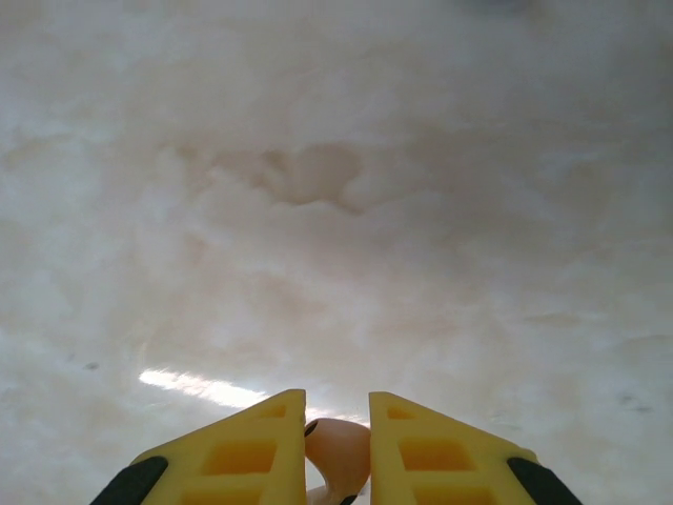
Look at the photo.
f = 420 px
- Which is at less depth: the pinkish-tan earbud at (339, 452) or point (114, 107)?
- the pinkish-tan earbud at (339, 452)
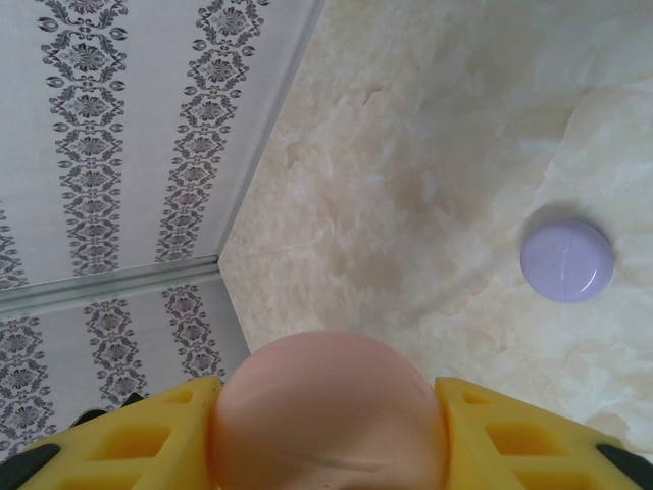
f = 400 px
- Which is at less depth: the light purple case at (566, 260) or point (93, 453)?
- point (93, 453)
